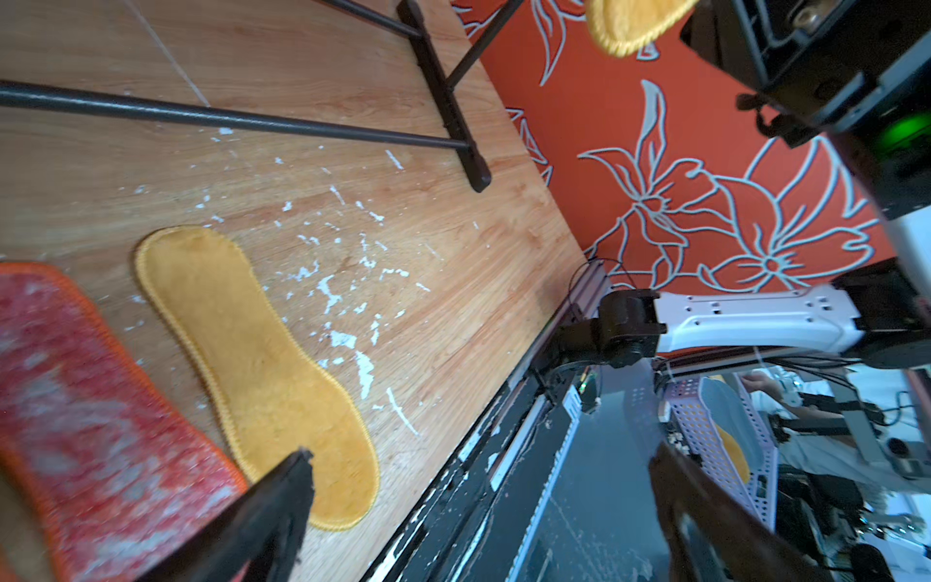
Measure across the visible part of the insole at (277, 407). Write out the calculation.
Physical size ≈ 23.6 cm
Edges: (149, 236), (360, 518)
Size in the image = √((360 - 149)² + (518 - 236)²) = 352 px
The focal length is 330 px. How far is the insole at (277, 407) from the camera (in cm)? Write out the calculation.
Distance = focal length · physical size / size in the image = 330 · 23.6 / 352 = 22.1 cm
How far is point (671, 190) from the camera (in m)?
0.638
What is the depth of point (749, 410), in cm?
81.7
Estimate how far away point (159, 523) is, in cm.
17.7
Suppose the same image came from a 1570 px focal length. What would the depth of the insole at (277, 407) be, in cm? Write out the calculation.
Distance = focal length · physical size / size in the image = 1570 · 23.6 / 352 = 105.3 cm
